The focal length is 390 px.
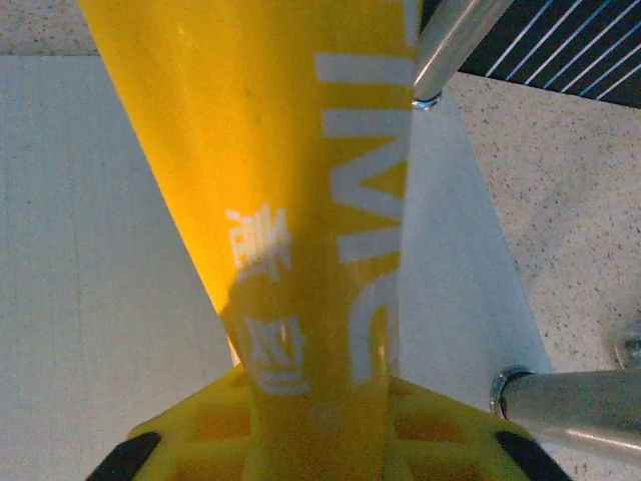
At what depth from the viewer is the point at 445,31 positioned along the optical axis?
0.164 metres

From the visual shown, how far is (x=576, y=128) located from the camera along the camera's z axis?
0.321 m

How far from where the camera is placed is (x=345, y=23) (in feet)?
0.172

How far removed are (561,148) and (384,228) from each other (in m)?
0.315

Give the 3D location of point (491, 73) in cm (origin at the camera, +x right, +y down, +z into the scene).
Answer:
(13.6, -13.7, 31.2)

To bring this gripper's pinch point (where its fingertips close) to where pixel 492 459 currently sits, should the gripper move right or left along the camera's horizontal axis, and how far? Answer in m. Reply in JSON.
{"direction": "right", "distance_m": 0.023}

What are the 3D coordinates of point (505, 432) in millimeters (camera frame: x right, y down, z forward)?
(29, 30, 62)

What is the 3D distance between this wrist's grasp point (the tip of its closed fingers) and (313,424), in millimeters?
33

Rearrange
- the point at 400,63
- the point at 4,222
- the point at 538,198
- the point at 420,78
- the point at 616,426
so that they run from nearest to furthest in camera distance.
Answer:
the point at 400,63 → the point at 616,426 → the point at 4,222 → the point at 420,78 → the point at 538,198

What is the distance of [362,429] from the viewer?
0.062m

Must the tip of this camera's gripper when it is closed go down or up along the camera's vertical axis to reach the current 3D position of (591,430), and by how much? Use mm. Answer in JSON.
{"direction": "down", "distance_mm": 25}

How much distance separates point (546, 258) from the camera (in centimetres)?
27.1

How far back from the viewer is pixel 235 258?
0.200 ft

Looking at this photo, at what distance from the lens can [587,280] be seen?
0.274 metres

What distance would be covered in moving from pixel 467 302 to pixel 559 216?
0.170m

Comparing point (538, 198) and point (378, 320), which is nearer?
point (378, 320)

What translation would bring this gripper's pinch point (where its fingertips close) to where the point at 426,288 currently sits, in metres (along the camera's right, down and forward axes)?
(0.042, -0.016, 0.072)

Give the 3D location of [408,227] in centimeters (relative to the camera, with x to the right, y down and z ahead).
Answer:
(3.8, -0.7, 17.2)

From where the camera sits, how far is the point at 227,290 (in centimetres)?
6.4

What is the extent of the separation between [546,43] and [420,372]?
10.65 inches

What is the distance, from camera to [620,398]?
120 mm

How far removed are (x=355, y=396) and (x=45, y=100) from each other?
0.650ft

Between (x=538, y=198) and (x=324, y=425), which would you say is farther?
(x=538, y=198)

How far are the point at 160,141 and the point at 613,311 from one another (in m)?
0.316

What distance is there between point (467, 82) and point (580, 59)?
8.7 cm

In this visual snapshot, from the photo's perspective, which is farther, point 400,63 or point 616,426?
point 616,426

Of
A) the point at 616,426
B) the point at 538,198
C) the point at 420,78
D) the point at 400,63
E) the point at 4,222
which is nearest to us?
the point at 400,63
